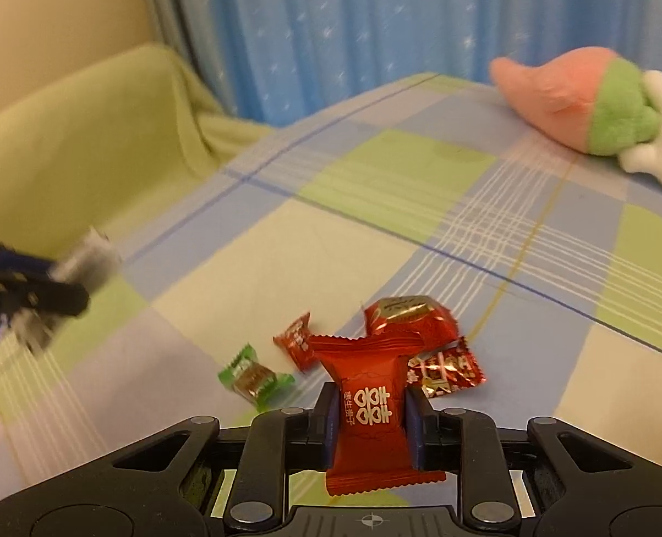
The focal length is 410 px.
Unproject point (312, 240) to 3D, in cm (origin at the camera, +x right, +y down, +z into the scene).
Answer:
(-1.6, -2.4, 35.1)

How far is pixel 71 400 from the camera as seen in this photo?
0.258 metres

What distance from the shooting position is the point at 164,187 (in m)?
1.209

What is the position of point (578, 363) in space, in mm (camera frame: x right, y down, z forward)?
(155, 58, 222)

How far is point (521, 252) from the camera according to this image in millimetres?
303

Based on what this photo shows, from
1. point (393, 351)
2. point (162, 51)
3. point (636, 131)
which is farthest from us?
point (162, 51)

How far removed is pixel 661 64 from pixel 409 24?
478mm

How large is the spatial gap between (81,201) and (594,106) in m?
1.232

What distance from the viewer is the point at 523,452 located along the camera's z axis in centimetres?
7.8

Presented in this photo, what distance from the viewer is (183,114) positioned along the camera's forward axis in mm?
1163

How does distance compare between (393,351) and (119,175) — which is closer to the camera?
(393,351)

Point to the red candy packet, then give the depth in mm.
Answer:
[372, 403], 128 mm

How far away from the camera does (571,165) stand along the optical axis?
1.296ft

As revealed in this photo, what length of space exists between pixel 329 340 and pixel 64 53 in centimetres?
143.5

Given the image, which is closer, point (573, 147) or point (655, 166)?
point (655, 166)

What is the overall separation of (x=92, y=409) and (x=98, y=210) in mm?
1037

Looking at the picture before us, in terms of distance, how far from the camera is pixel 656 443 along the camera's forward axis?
0.168m

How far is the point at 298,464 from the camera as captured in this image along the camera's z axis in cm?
8.9

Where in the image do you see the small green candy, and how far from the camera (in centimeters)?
(255, 375), 24.0 centimeters
